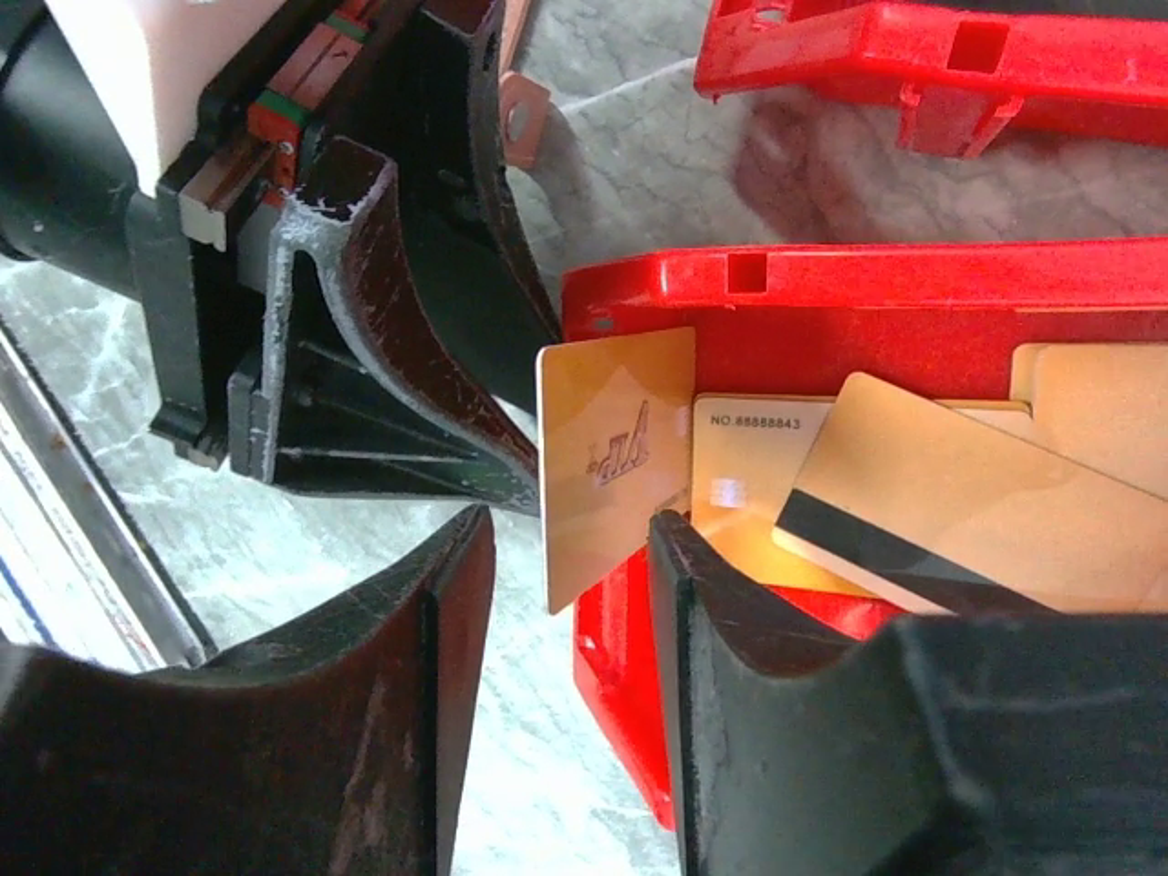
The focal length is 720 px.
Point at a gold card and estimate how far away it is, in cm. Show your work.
Location: (614, 393)
Edge pixels: (615, 338), (622, 561)
Size in the image = √((622 − 615)² + (561 − 338)²) = 223 px
Actual size ≈ 5.6 cm
Distance = focal length × actual size ÷ size in the image = 720 × 5.6 ÷ 223 = 18.1 cm
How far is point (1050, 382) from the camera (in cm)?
17.2
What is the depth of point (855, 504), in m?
0.193
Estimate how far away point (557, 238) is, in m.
0.219
